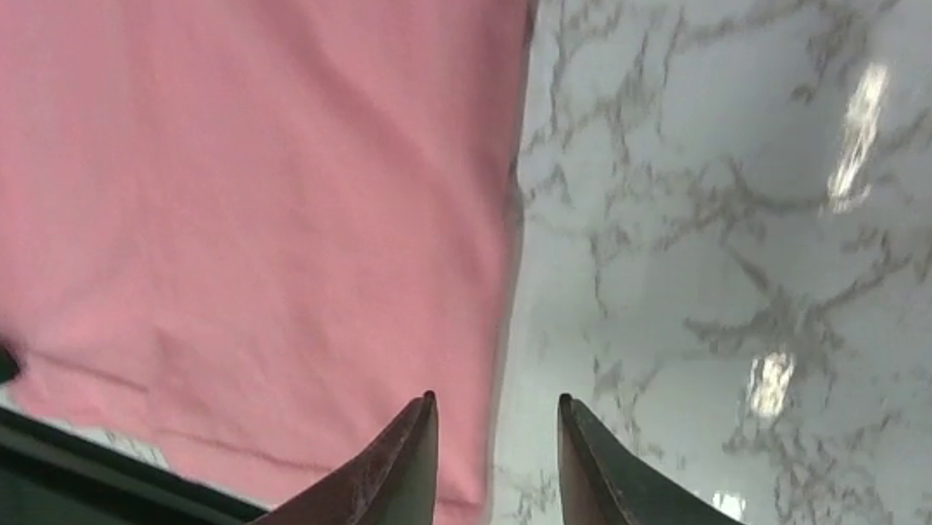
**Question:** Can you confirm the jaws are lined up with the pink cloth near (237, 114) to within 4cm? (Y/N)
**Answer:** N

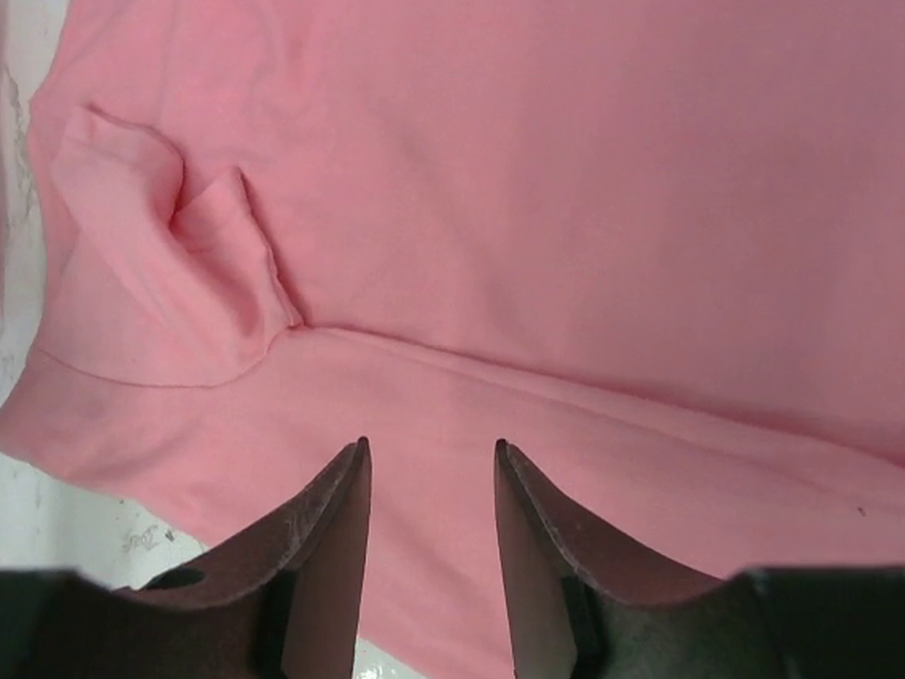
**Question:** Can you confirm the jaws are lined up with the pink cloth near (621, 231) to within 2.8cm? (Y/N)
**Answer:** N

